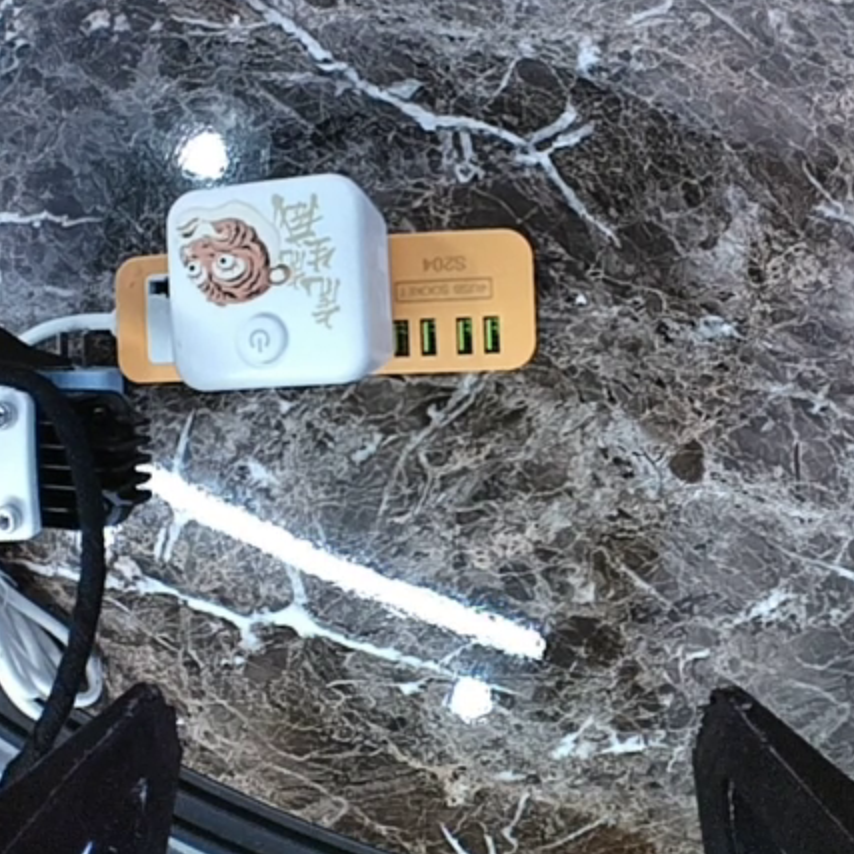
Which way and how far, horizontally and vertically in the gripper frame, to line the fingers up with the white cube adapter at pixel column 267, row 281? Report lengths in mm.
46 left, 35 up

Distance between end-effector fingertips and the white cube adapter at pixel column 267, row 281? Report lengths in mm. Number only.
124

